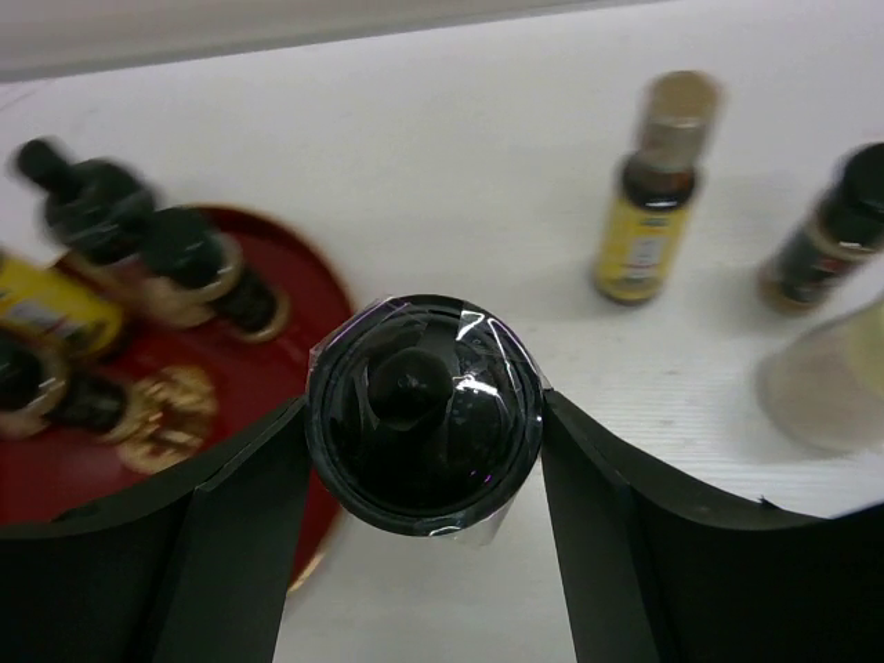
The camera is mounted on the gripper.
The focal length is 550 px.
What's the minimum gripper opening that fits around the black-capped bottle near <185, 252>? My estimate is 3.9 centimetres.
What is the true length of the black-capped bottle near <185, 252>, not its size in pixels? Roughly 10.5 centimetres at its longest.
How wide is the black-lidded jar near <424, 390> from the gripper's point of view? 5.8 centimetres wide.
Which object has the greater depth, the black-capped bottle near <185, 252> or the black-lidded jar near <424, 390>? The black-capped bottle is further.
